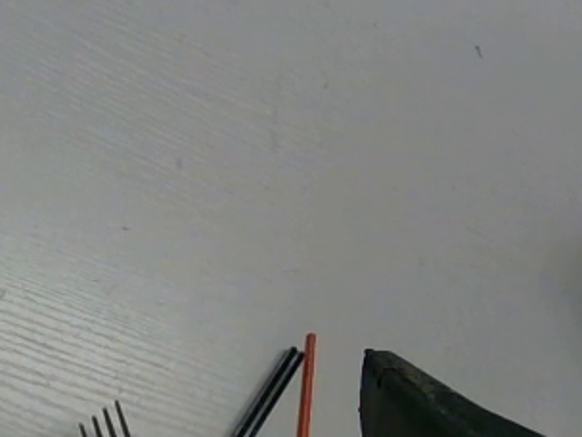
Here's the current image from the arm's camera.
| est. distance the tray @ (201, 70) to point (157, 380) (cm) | Can't see any tray. |
| closer: point (466, 407) or the worktop @ (58, 102) | point (466, 407) |
